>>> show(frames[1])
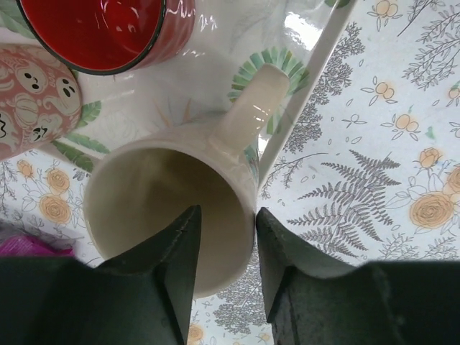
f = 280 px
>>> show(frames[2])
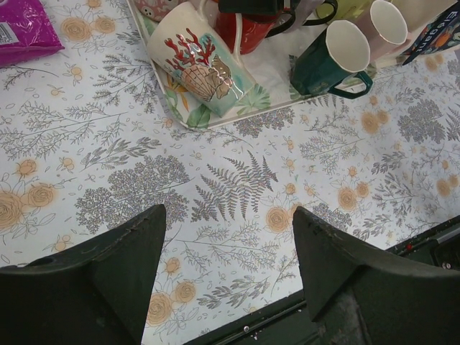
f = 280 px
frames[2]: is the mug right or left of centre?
right
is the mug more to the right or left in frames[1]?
left
